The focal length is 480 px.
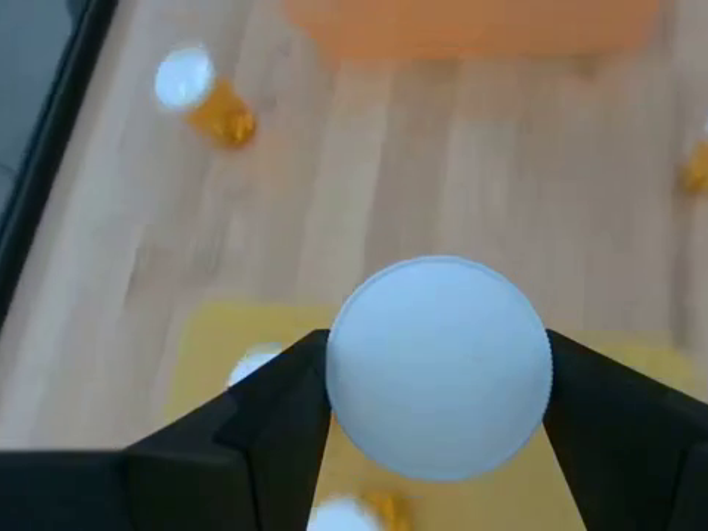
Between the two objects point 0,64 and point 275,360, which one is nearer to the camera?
point 275,360

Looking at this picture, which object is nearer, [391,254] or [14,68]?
[391,254]

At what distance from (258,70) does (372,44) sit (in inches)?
4.19

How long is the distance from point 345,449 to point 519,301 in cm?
22.4

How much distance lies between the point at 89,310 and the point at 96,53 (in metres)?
0.25

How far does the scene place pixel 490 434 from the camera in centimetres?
8.8

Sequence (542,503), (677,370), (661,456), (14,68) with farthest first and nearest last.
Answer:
(14,68) → (542,503) → (677,370) → (661,456)

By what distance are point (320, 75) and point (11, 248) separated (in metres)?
0.29

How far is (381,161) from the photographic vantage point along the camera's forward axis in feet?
1.11

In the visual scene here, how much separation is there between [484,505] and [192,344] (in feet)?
0.60

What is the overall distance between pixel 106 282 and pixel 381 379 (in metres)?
0.35

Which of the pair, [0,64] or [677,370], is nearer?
[677,370]

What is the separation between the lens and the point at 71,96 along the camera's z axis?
45.1 centimetres

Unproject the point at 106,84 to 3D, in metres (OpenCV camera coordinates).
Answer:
(-0.225, -0.165, 0.455)

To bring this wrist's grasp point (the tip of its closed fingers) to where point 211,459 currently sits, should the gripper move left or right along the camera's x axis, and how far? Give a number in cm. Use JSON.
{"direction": "left", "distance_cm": 3.5}

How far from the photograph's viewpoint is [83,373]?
1.215 ft

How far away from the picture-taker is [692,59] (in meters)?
0.28

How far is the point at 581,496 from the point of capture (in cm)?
8.1

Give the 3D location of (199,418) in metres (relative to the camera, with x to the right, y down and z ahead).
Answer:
(-0.021, 0.021, 0.068)

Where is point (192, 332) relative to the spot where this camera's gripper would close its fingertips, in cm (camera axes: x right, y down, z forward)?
(-10.7, 1.7, 16.2)

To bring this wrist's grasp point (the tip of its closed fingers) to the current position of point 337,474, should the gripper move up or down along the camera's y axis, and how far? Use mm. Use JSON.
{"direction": "down", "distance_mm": 105}

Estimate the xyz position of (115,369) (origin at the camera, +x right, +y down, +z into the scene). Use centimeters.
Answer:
(-17.4, 7.6, 36.2)

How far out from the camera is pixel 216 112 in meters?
0.35

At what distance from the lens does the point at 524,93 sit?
316mm

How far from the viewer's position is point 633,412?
0.215 ft

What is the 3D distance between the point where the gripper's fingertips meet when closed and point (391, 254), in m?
0.21

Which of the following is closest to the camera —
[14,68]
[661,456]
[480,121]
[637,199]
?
[661,456]
